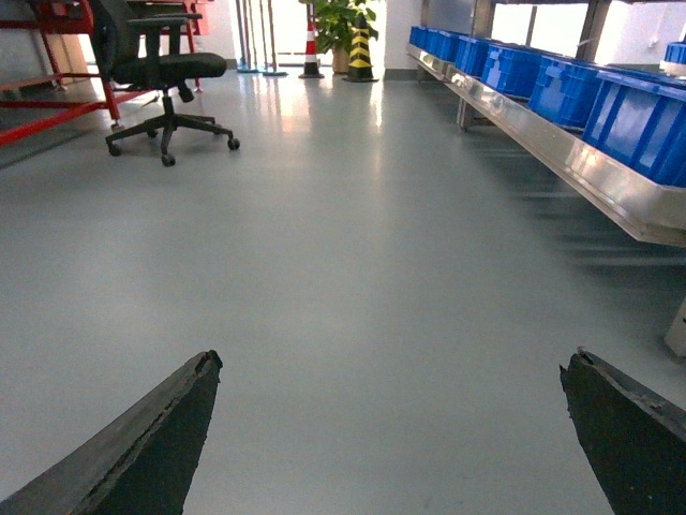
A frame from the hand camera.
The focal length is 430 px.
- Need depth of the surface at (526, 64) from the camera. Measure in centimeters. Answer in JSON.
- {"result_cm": 155.0}
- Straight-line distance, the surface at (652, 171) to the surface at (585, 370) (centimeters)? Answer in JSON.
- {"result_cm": 93.8}
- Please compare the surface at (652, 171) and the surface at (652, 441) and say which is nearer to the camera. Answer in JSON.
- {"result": "surface at (652, 441)"}
